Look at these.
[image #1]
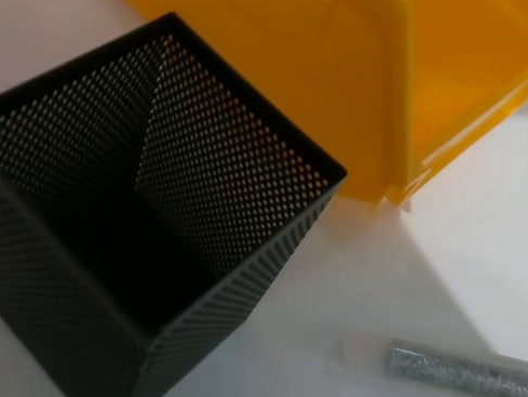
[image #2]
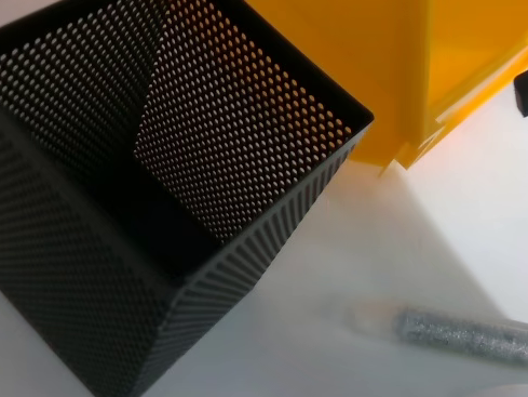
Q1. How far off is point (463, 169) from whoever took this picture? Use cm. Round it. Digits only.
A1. 32

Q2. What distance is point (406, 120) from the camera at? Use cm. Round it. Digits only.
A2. 23

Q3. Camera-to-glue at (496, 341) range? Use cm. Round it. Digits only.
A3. 26

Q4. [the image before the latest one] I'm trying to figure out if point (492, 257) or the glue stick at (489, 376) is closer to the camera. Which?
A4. glue stick at (489, 376)

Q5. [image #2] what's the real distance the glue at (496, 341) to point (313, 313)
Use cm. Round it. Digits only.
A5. 7

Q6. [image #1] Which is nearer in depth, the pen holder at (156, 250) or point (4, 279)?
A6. point (4, 279)

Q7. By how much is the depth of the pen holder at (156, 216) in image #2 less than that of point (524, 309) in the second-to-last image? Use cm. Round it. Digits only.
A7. 5

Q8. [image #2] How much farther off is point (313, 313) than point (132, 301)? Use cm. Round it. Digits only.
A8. 11

